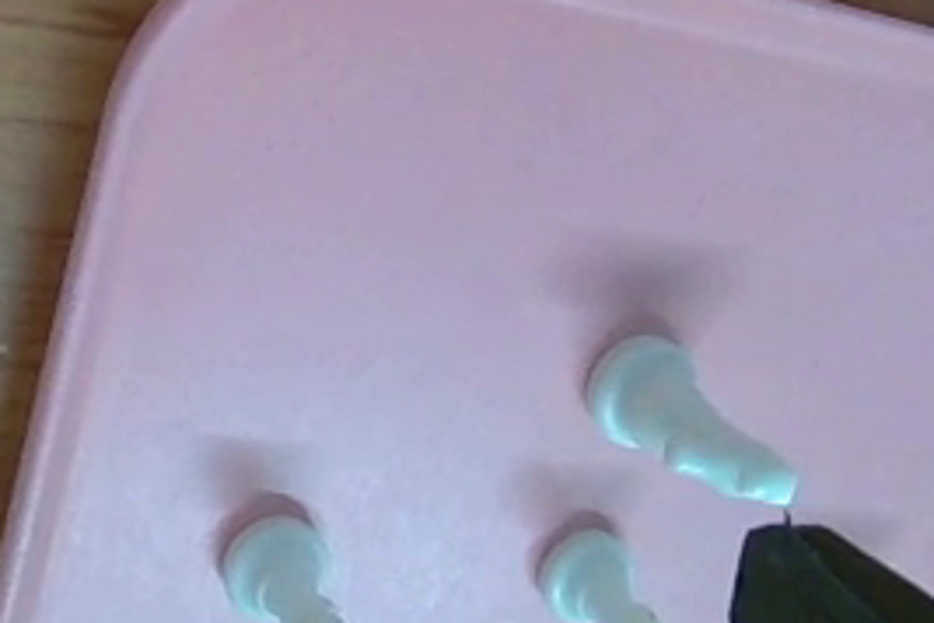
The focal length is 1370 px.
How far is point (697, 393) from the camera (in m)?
0.205
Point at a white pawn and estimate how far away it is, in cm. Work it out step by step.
Pixel: (648, 404)
Edge pixels: (595, 367), (786, 463)
Size in pixels = sqrt((786 - 595)**2 + (463 - 367)**2) = 214 px
Real size ~ 3.1 cm
Distance = focal length * real size / size in pixels = 1370 * 3.1 / 214 = 19.8 cm
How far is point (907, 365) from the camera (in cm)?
23.1
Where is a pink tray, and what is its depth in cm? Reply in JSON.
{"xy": [432, 152], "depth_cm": 19.0}
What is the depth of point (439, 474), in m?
0.208
